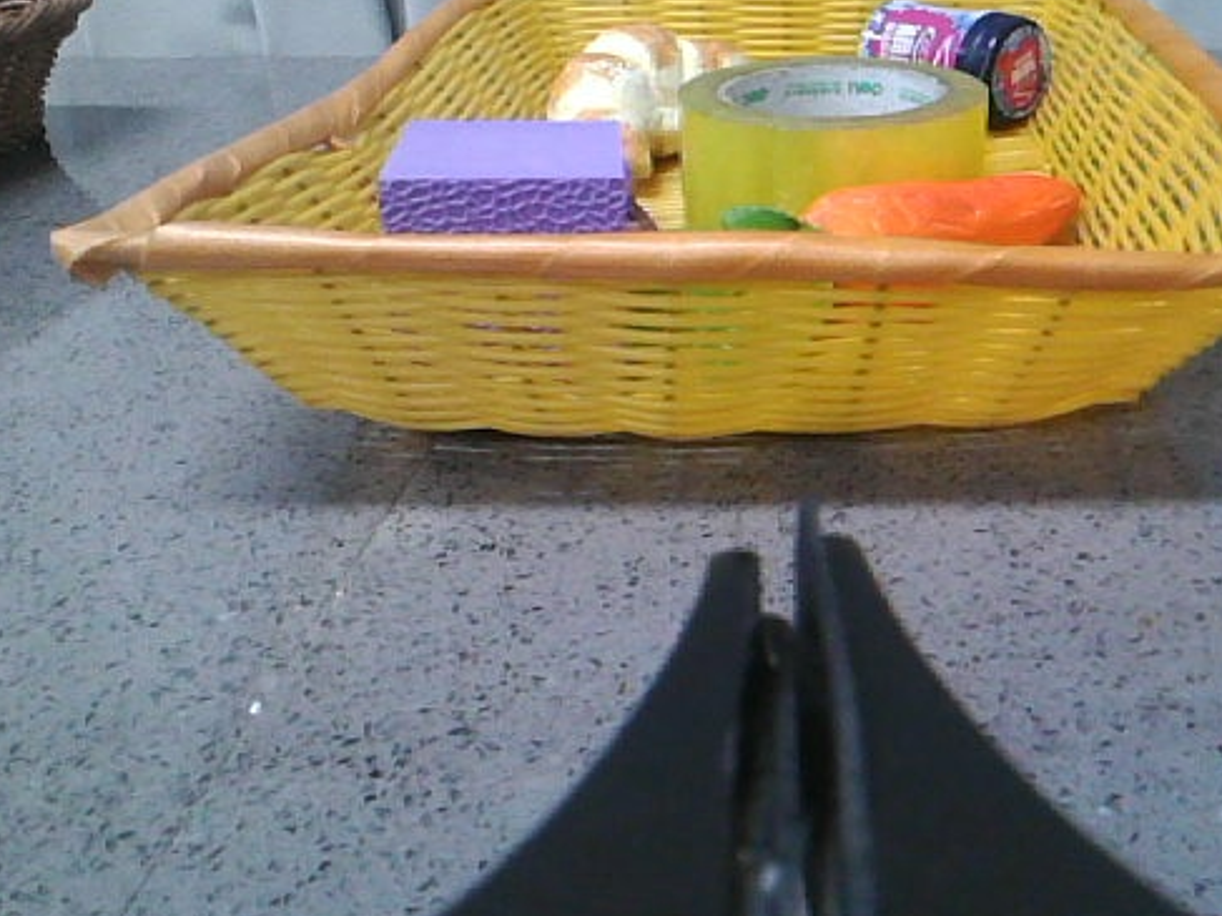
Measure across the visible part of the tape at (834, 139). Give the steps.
Physical size ≈ 10.5 cm
Edges: (682, 154), (986, 100)
Apparent size = sqrt((986 - 682)^2 + (154 - 100)^2) = 309 px
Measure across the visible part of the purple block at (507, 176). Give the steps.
Physical size ≈ 6.0 cm
Edges: (382, 176), (631, 176)
Apparent size = 631 - 382 = 249 px
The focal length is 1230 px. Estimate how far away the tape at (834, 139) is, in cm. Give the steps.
Distance = focal length * physical size / apparent size = 1230 * 10.5 / 309 = 41.8 cm
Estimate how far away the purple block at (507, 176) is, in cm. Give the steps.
Distance = focal length * physical size / apparent size = 1230 * 6.0 / 249 = 29.6 cm
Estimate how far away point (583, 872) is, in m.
0.066
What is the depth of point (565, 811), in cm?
7.3
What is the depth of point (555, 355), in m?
0.286
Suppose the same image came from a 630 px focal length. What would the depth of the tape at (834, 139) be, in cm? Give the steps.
Distance = focal length * physical size / apparent size = 630 * 10.5 / 309 = 21.4 cm
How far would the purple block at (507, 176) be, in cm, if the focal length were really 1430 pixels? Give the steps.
Distance = focal length * physical size / apparent size = 1430 * 6.0 / 249 = 34.5 cm
